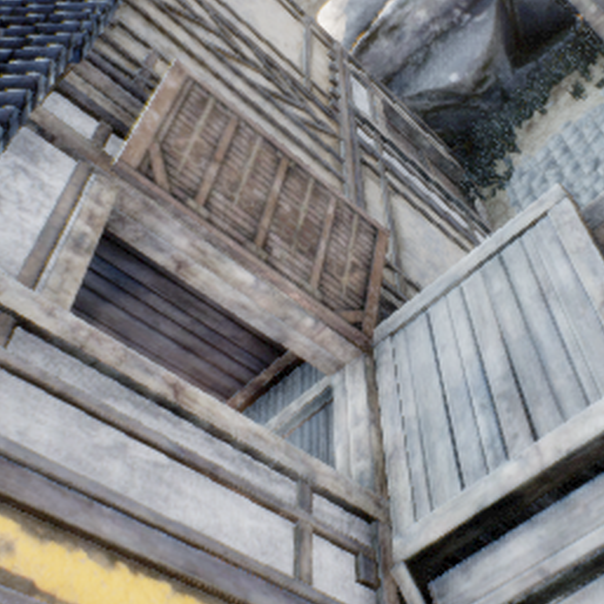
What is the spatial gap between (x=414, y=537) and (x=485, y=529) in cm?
39

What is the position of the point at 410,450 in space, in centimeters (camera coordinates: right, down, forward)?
(68, 86, 464)

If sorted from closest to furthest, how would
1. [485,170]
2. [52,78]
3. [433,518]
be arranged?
[52,78] → [433,518] → [485,170]

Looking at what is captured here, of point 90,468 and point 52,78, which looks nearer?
point 90,468

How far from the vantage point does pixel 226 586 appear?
3.48 metres

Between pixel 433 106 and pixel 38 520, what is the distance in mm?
10464

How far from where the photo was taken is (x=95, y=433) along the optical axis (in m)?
3.51

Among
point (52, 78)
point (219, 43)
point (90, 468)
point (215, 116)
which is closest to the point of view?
point (90, 468)

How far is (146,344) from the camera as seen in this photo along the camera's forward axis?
21.0 ft

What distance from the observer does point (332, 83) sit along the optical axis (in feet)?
30.4

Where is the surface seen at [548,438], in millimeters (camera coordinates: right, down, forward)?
(1263, 669, 3787)

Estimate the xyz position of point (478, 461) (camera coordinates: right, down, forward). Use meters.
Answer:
(0.98, 0.84, 4.15)

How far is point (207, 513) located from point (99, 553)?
0.61 meters

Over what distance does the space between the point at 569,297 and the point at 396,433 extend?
4.55 ft

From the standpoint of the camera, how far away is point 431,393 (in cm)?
476

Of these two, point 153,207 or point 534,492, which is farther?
point 153,207

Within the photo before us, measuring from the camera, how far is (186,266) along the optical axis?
16.5ft

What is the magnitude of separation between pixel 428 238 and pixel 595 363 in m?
4.60

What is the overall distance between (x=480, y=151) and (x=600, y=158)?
2635 millimetres

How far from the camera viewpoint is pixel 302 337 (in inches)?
214

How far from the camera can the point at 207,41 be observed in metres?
7.06

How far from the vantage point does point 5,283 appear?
3552mm

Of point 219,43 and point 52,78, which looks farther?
point 219,43
